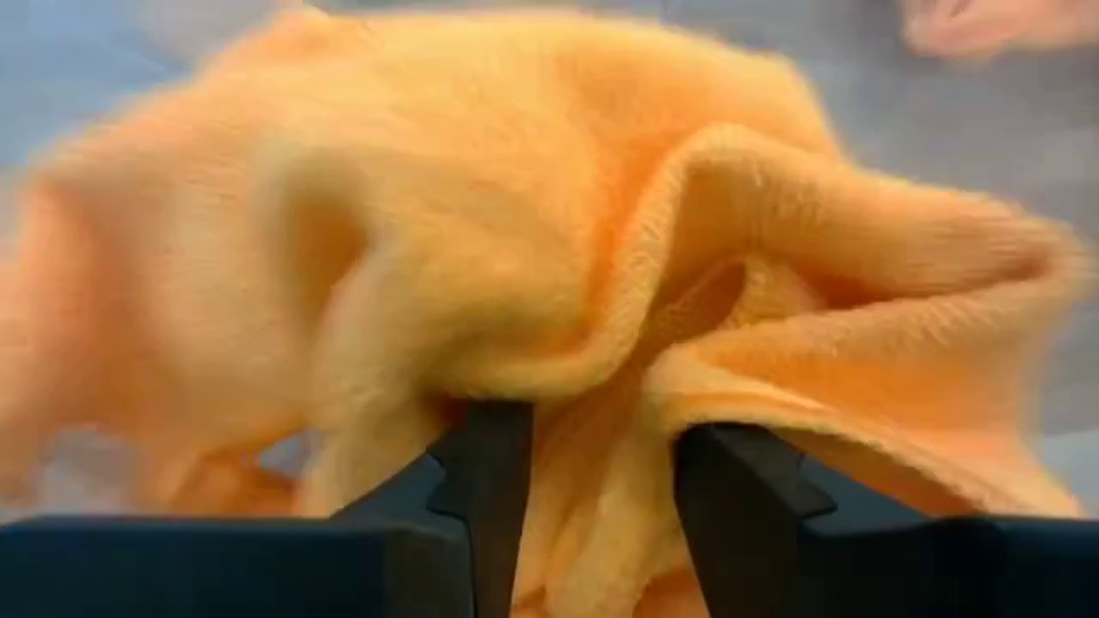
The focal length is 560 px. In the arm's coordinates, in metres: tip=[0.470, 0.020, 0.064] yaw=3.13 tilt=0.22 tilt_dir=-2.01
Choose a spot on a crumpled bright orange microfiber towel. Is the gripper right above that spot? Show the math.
Crumpled bright orange microfiber towel: at (567, 258)
Where the gripper would land: (604, 410)
Error right in the picture: about -0.008 m
Error up in the picture: about 0.030 m
Picture right, in the arm's axes = (cos(yaw), sin(yaw)) = (cos(3.13), sin(3.13)) = (-1.000, 0.012)
Picture up, in the arm's axes = (-sin(yaw), cos(yaw)) = (-0.012, -1.000)
Move = error right * picture right + error up * picture up = -0.008 * (-1.000, 0.012) + 0.030 * (-0.012, -1.000) = (0.008, -0.030) m
New position = tip + move = (0.470, 0.020) + (0.008, -0.030) = (0.478, -0.010) m
Length of the move = sqrt(0.008^2 + (-0.030)^2) = 0.031 m
Lined up (within 0.02 m)? 0.031 >= 0.02, so no
